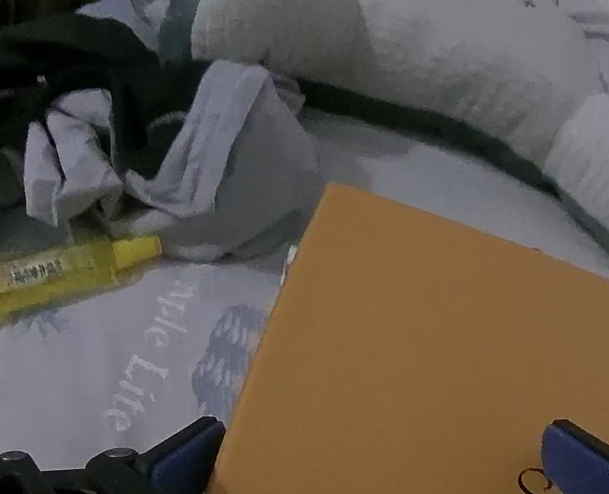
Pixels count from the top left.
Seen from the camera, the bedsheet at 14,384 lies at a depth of 30.1 centimeters.
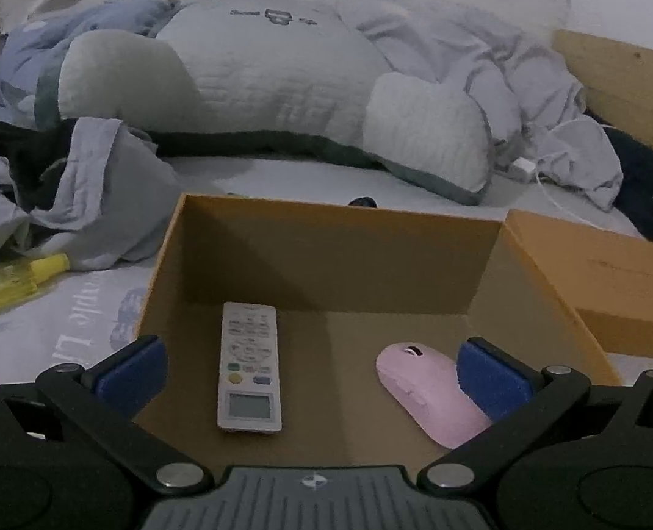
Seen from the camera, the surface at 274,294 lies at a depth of 41.4 centimeters.
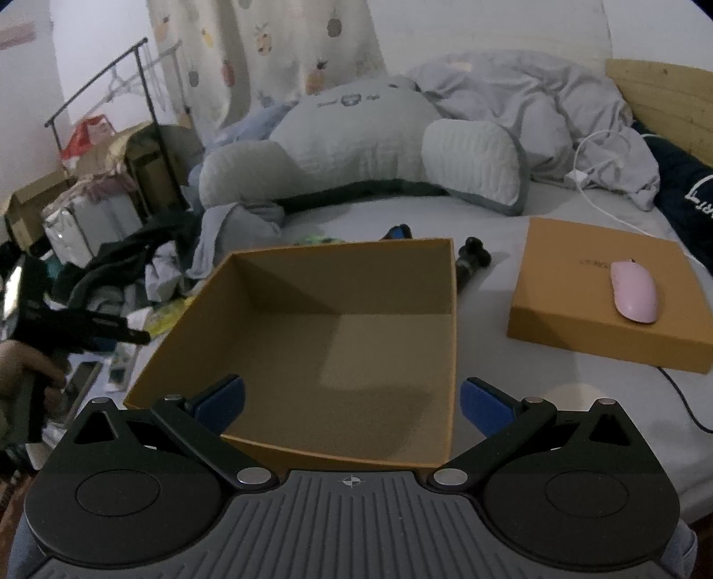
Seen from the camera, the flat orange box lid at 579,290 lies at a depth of 33.5 centimeters.
